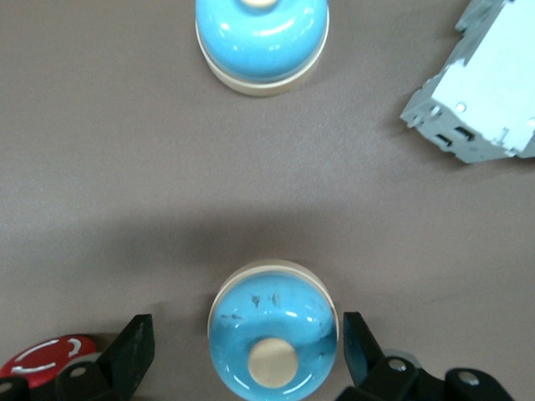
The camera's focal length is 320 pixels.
is the gripper right of the blue bell
Answer yes or no. -> No
